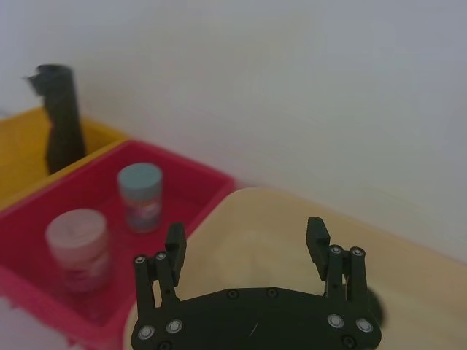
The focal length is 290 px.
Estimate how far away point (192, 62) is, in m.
0.329
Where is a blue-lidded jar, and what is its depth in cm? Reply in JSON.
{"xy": [140, 180], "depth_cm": 32.9}
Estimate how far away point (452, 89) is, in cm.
23.0
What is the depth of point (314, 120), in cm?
29.9
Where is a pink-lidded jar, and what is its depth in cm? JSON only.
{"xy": [76, 235], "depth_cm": 25.6}
